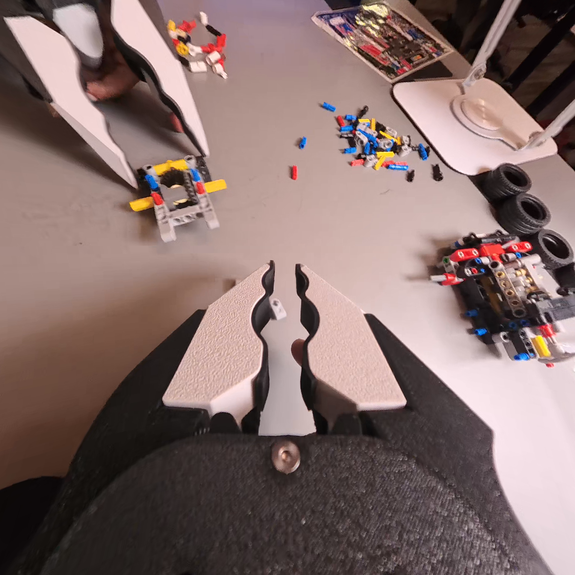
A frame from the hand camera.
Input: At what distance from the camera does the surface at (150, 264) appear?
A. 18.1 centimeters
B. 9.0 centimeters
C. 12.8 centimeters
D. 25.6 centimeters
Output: A. 18.1 centimeters
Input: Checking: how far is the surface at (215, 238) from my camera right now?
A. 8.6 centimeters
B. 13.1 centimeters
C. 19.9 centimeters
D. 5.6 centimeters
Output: C. 19.9 centimeters
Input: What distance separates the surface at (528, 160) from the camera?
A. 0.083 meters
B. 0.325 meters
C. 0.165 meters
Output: B. 0.325 meters
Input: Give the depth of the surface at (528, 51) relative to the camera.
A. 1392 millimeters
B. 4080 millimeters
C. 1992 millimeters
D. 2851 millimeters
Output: C. 1992 millimeters
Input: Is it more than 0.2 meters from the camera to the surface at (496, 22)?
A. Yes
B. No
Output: A. Yes
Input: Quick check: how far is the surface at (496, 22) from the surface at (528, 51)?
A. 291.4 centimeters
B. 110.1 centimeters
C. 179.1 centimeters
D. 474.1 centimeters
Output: A. 291.4 centimeters
